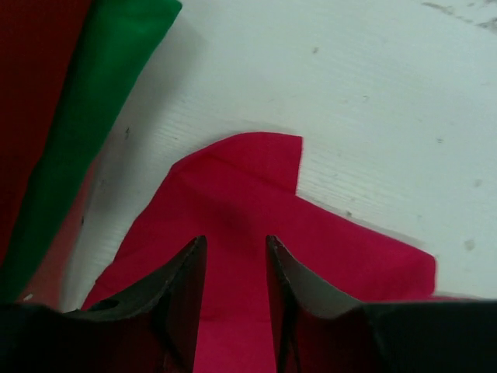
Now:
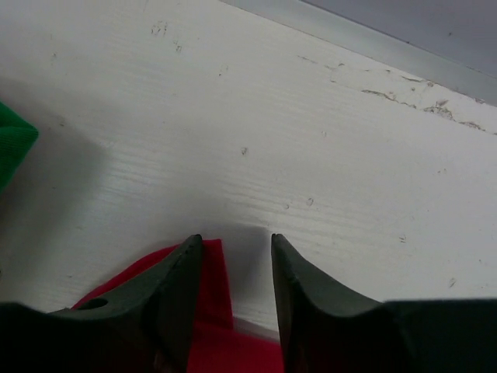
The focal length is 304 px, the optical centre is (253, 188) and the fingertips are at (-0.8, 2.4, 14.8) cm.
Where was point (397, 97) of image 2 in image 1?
[454, 11]
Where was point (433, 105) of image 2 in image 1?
[490, 19]
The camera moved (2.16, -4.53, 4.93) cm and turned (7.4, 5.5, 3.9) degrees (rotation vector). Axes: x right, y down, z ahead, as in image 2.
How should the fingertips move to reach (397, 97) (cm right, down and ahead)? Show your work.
Match in image 1: (454, 11)
Lens distortion: small
Without the rotation = (454, 11) rotated by (-7.4, -5.5, -3.9) degrees = (394, 57)
Disparity in y = 57 − 97 = -40 px
Pixels from centre = 57 − 188 = -131 px
Depth = (focal length × move down − pixels from centre × move ahead) ÷ disparity = (304 × (-4.53) − (-131) × 4.93) ÷ (-40) = (-1377.12 − (-645.83)) ÷ (-40) = -731.29 ÷ (-40) = 18.3 cm
Right of the camera = (x − centre x) × depth ÷ focal length = (397 − 253) × 18.3 ÷ 304 = 8.7 cm
Down from the camera = (y − centre y) × depth ÷ focal length = (97 − 188) × 18.3 ÷ 304 = -5.5 cm
Offset = (right, down, depth) − fingertips = (8.7, -5.5, 18.3) − (-0.8, 2.4, 14.8) = (9.5, -7.9, 3.5) cm
Between the fingers? no
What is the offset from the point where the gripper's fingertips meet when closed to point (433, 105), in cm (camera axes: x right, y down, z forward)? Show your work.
Match in image 1: (490, 19)
Lens distortion: small
Without the rotation = (490, 19) rotated by (-7.4, -5.5, -3.9) degrees = (425, 63)
Disparity in y = 63 − 105 = -42 px
Pixels from centre = 63 − 188 = -125 px
Depth = (focal length × move down − pixels from centre × move ahead) ÷ disparity = (304 × (-4.53) − (-125) × 4.93) ÷ (-42) = (-1377.12 − (-616.25)) ÷ (-42) = -760.87 ÷ (-42) = 18.1 cm
Right of the camera ≈ 10.8 cm
Down from the camera ≈ -5.1 cm
Offset = (right, down, depth) − fingertips = (10.8, -5.1, 18.1) − (-0.8, 2.4, 14.8) = (11.6, -7.5, 3.3) cm
Between the fingers? no
